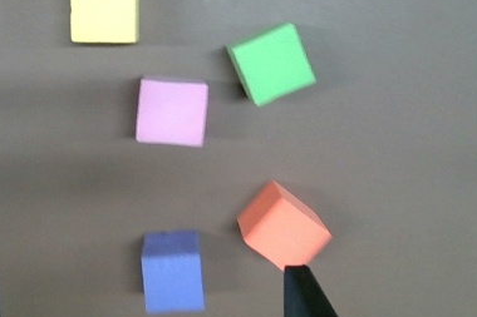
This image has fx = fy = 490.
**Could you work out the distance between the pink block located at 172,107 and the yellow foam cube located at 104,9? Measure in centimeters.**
10.9 centimeters

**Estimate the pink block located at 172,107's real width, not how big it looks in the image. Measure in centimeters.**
6.2 centimeters

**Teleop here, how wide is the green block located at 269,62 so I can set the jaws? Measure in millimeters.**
63 millimeters

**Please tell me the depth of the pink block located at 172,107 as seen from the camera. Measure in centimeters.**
45.5 centimeters

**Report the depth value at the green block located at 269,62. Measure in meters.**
0.449 meters

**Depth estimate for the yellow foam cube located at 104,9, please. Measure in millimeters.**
435 millimeters

